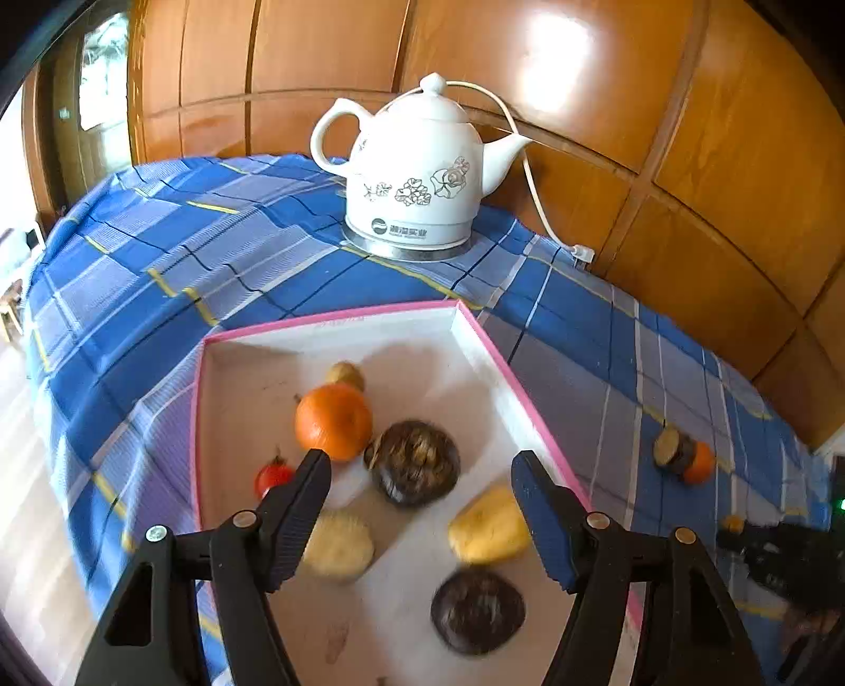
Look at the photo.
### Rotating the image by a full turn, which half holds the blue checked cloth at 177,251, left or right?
left

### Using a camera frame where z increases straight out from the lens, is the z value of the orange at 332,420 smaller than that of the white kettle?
yes

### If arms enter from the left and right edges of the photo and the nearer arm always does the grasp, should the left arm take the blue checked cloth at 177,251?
yes

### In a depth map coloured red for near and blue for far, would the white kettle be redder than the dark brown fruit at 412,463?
no

